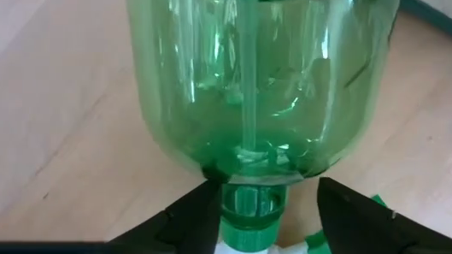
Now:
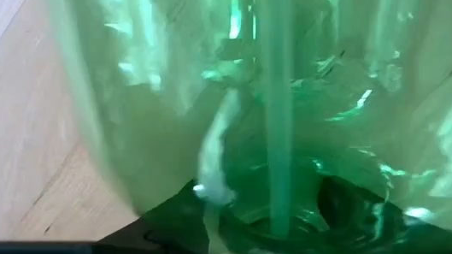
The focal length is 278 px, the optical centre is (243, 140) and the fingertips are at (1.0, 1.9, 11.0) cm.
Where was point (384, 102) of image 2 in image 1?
[305, 104]
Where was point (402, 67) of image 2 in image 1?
[315, 84]
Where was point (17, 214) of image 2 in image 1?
[18, 185]
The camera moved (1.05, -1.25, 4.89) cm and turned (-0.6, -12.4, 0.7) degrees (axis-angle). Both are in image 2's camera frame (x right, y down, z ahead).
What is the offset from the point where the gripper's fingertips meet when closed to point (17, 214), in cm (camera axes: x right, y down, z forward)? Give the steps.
In image 1: (18, 185)
Lens distortion: small
With the camera's turn undone = (18, 185) rotated by (0.6, 12.4, -0.7) degrees = (105, 178)
Shift in x = 105 - 17 = 88 px
Pixels from centre = 105 - 243 = -138 px
Depth = (focal length * move right - pixels from centre * move ahead) / shift = (278 * 1.05 - (-138) * 4.89) / 88 = (291.9 - (-674.82)) / 88 = 966.72 / 88 = 11.0 cm
Right of the camera ≈ -9.1 cm
Down from the camera ≈ 3.0 cm
From the fingertips = (right, down, depth) - fingertips = (-9.1, 3.0, 11.0) - (1.0, 1.9, 11.0) = (-10.1, 1.1, 0.0) cm
Is that point where the fingertips would close? no
